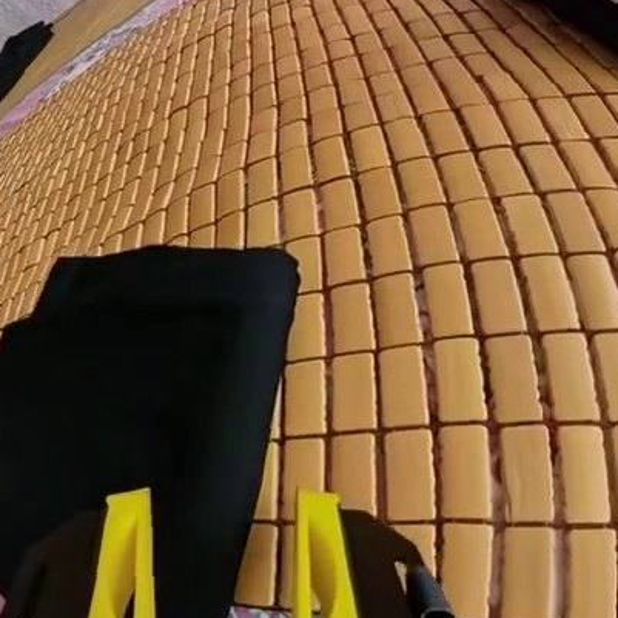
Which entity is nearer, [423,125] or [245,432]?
[245,432]

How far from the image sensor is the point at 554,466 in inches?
5.78

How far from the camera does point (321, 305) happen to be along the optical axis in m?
0.221

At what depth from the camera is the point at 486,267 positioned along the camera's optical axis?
19.9 cm

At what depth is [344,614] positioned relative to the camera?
6.7cm

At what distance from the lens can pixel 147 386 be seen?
0.730ft

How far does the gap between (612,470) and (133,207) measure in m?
0.370

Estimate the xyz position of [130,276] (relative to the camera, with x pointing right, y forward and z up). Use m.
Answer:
(-0.113, 0.274, 0.026)

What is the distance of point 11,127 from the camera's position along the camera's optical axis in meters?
0.776

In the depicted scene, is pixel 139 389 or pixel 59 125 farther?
pixel 59 125

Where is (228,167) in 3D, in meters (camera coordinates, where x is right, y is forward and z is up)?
(-0.052, 0.314, 0.104)

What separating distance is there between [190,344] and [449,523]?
152 mm

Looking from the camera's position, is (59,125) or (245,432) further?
(59,125)

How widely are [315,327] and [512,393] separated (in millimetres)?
95

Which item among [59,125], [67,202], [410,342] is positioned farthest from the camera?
[59,125]

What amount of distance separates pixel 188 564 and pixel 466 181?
0.236 meters

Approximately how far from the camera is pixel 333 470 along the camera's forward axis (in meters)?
0.175

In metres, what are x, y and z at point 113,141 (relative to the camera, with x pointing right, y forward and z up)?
(-0.199, 0.453, 0.200)

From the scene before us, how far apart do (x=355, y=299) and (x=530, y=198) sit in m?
0.104

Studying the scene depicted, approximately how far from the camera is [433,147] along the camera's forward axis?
0.251m

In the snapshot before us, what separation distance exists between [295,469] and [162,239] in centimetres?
20.2

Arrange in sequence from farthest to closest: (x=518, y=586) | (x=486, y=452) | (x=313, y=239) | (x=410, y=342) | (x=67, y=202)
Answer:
(x=67, y=202) → (x=313, y=239) → (x=410, y=342) → (x=486, y=452) → (x=518, y=586)

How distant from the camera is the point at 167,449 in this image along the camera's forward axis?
0.649 ft
